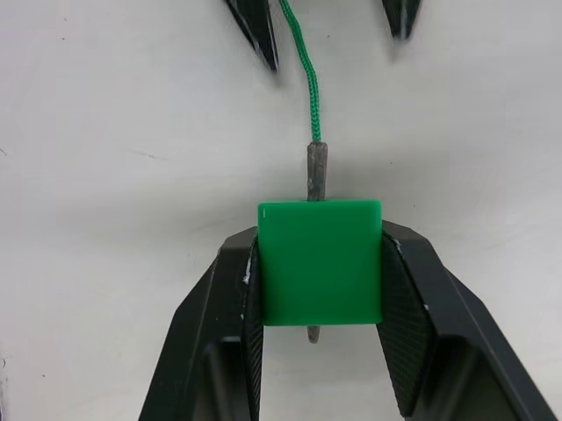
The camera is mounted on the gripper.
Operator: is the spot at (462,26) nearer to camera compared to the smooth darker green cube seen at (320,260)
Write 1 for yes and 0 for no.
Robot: 0
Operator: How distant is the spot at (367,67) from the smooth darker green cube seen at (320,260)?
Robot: 6.0 centimeters
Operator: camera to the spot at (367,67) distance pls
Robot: 10.1 centimeters
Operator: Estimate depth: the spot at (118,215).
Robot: 10.5 centimeters
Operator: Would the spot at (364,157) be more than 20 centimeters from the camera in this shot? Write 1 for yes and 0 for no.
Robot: 0
